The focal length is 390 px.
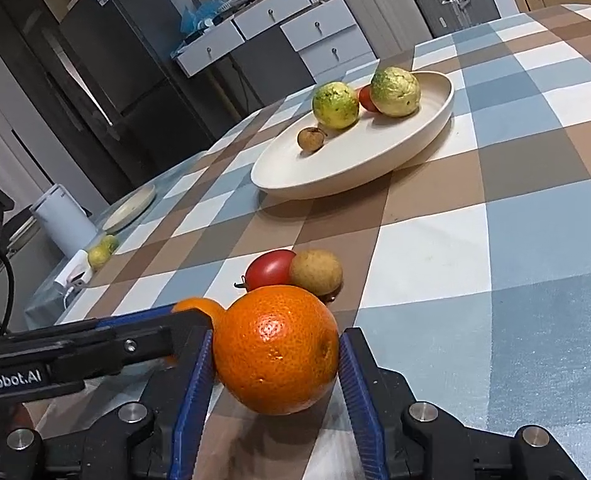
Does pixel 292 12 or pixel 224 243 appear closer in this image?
pixel 224 243

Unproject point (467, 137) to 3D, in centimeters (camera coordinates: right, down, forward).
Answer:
(13.1, -7.7, 26.5)

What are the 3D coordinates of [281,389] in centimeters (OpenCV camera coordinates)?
(-0.4, 4.4, 10.8)

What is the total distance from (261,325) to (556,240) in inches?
5.58

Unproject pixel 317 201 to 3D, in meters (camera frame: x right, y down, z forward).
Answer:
(0.018, -0.031, 0.309)

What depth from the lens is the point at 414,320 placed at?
167 mm

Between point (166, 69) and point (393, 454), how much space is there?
2.435m

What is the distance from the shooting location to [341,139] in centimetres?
37.9

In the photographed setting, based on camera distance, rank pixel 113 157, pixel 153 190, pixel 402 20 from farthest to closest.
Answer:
1. pixel 113 157
2. pixel 402 20
3. pixel 153 190

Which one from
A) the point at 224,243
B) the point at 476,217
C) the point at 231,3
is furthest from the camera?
the point at 231,3

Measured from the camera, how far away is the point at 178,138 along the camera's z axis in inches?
95.92

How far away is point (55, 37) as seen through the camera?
6.840ft

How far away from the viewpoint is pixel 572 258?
0.140m

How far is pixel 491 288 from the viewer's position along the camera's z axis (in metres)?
0.156

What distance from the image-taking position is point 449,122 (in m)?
0.296

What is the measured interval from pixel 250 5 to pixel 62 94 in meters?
1.647

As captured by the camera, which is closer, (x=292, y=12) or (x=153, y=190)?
(x=153, y=190)

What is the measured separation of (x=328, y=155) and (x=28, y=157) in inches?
143.35

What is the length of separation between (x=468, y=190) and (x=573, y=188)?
0.067m

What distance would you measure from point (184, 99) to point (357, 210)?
223.0 cm

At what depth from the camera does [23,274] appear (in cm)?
113.0

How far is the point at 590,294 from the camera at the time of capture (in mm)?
122

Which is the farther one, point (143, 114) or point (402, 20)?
point (143, 114)
